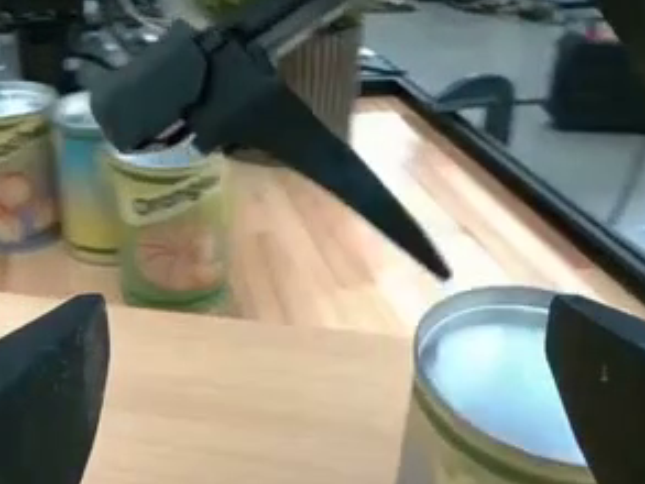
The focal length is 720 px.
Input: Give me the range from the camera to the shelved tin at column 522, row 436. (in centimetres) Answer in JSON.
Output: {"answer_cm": 16.2}
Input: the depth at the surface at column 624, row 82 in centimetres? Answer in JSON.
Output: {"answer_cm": 271.3}
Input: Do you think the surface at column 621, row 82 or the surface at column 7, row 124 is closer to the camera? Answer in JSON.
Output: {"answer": "surface at column 7, row 124"}
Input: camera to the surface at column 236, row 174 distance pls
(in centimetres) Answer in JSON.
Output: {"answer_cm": 58.8}
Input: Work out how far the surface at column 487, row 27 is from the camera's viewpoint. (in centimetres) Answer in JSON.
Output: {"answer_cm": 394.5}
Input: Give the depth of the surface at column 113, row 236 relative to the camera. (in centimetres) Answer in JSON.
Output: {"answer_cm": 45.5}
